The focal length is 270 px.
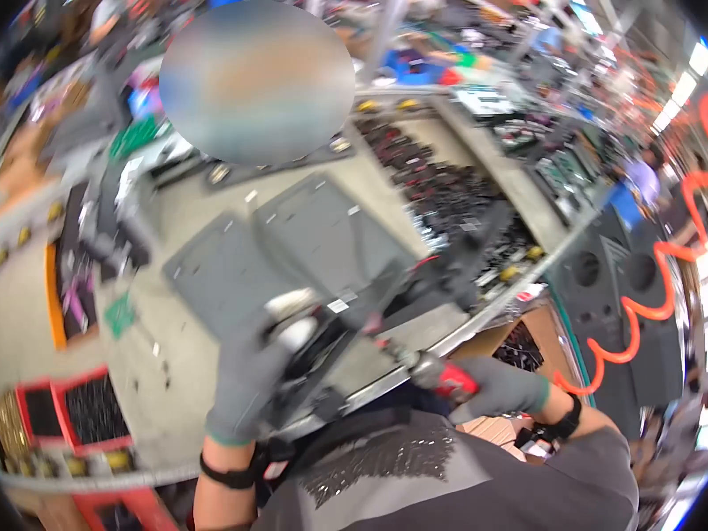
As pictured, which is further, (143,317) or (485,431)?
(485,431)

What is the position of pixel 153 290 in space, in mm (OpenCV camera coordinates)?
(-299, 38, 324)

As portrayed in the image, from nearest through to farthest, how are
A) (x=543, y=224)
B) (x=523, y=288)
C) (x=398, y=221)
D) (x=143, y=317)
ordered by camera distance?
(x=143, y=317), (x=398, y=221), (x=523, y=288), (x=543, y=224)

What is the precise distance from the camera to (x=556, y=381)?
652 mm

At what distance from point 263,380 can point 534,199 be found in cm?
78.3

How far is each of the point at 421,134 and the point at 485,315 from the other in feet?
1.717

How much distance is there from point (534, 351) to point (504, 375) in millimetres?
680

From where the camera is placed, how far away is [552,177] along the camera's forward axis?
0.650 m

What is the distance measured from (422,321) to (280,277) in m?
0.234

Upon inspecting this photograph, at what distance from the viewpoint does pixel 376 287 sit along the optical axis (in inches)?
12.30

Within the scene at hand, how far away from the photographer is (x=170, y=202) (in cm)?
39.3

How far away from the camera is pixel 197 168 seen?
40.4 centimetres

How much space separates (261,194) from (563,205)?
86.1 cm

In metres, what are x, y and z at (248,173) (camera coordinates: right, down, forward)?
(-0.189, -0.165, 0.443)

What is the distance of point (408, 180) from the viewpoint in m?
0.632

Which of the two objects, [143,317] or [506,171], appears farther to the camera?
[506,171]

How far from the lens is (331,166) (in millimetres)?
481

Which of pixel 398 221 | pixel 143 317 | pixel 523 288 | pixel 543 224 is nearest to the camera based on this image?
pixel 143 317

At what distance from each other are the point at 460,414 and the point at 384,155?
0.579 metres

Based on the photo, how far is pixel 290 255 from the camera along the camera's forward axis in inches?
15.54

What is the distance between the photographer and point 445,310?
1.483 feet

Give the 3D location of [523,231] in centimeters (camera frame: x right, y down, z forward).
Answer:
(48.4, -9.6, 66.2)
